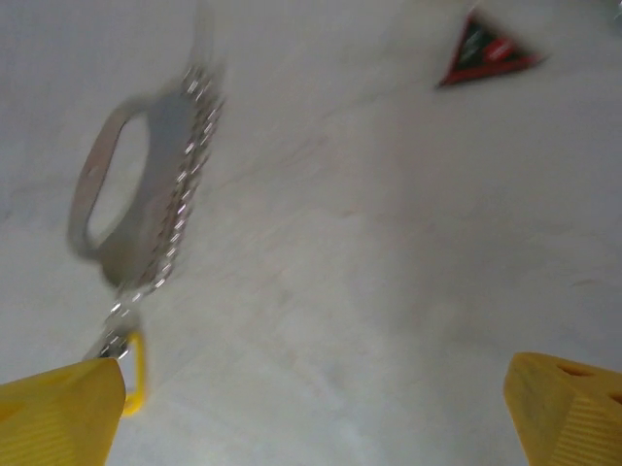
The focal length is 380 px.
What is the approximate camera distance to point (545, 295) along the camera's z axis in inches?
8.40

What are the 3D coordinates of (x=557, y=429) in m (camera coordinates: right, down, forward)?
(0.050, 0.039, 0.076)

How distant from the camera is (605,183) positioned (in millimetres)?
224

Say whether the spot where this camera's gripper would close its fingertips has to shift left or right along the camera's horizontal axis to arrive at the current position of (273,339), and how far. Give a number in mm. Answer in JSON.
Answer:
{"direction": "left", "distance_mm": 21}

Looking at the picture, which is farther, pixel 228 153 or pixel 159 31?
pixel 159 31

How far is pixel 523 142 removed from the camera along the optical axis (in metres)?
0.237

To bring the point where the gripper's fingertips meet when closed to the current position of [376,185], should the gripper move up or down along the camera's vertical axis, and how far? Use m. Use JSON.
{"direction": "up", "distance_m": 0.066}

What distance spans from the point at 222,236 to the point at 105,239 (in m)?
0.084

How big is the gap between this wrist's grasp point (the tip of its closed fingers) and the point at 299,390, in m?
0.137

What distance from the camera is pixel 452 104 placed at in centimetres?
25.1

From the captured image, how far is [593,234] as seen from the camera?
0.218 metres

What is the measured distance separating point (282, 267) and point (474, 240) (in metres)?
0.117

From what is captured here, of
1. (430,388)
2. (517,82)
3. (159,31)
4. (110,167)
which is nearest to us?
(430,388)

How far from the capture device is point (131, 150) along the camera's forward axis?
27.6 cm

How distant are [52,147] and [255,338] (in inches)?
8.46

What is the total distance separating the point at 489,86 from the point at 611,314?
0.506ft

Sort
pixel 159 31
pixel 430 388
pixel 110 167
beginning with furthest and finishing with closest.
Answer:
pixel 159 31 > pixel 110 167 > pixel 430 388

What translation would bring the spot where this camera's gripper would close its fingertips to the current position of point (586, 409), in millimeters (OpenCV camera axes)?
(49, -4, -25)

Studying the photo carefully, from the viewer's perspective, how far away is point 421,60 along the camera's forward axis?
0.262 metres

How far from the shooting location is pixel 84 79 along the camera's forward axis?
0.300 m

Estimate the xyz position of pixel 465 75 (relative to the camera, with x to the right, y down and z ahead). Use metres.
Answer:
(0.104, -0.105, 0.250)

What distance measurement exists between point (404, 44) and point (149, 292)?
24.3 cm

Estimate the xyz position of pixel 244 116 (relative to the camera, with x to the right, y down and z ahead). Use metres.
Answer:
(-0.044, -0.084, 0.271)

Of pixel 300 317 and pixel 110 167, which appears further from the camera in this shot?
pixel 110 167

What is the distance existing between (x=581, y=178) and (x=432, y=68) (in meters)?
0.117

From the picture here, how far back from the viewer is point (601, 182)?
22.5 cm

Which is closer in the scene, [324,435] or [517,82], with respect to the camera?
[324,435]
